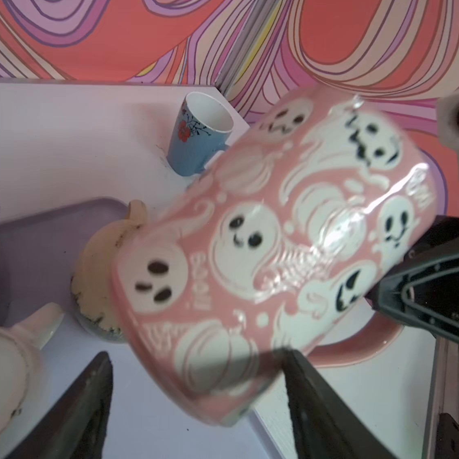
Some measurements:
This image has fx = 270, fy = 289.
Which direction, right or left, would a camera pan that heads away from the lilac tray at (x=151, y=431)?
(1) left (2) right
=> 2
To put the lilac tray at (x=151, y=431) dead centre, is aiming the camera a bit more to the left the correct fix?
(1) no (2) yes
=> 2
